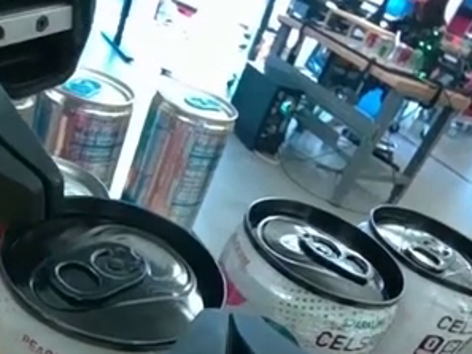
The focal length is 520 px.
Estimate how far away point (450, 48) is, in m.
3.263
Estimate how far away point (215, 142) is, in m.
0.311
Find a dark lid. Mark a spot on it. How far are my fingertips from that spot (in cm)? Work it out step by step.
Where the fingertips would meet: at (235, 338), depth ≈ 10.9 cm
Dark lid: at (310, 245), depth ≈ 16.2 cm
Ahead = object depth - fingertip depth = 16.2 - 10.9 = 5.3 cm
Right of the fingertips ≈ 2.9 cm
Down from the fingertips ≈ -2.0 cm
Distance = sqrt(ahead^2 + right^2 + down^2) = sqrt(5.3^2 + 2.9^2 + (-2.0)^2) = 6.4 cm
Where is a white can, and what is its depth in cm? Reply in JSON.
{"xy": [455, 278], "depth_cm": 17.9}
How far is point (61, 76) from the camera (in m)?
0.217
